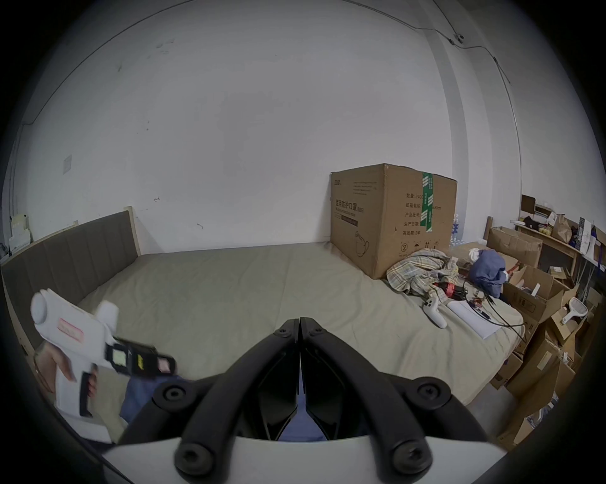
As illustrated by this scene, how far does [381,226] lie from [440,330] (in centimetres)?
45.0

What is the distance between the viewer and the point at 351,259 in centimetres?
96.5

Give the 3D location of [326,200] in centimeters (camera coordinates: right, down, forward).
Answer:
(16.1, -29.3, 123.0)

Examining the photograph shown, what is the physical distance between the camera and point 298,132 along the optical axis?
1046 millimetres

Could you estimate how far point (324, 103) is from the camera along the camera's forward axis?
3.287 feet

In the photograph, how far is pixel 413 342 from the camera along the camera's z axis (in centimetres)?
37.9

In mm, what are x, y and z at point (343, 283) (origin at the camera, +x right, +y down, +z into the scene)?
(167, 169, 719)

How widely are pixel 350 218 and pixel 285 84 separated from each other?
3.363 ft

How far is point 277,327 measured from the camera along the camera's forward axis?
471mm

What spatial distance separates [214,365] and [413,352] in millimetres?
494

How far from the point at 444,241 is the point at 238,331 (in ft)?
3.434

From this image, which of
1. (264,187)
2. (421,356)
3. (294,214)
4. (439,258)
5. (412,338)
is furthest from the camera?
(294,214)

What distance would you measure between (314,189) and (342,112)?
0.612m

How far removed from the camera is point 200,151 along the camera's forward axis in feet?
3.128

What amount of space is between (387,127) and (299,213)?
3.266 ft

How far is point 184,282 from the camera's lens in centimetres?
69.1

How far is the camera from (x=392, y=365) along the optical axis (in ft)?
1.064

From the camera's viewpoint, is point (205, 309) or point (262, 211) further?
point (262, 211)

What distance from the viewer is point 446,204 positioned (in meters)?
0.721

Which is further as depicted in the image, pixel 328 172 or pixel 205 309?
pixel 328 172

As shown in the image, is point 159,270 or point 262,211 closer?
point 159,270

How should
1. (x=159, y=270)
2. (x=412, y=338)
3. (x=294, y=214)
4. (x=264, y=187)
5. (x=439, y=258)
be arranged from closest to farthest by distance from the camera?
1. (x=412, y=338)
2. (x=439, y=258)
3. (x=159, y=270)
4. (x=264, y=187)
5. (x=294, y=214)

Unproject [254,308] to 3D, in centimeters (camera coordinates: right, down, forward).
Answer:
(-16.3, 21.9, 55.8)
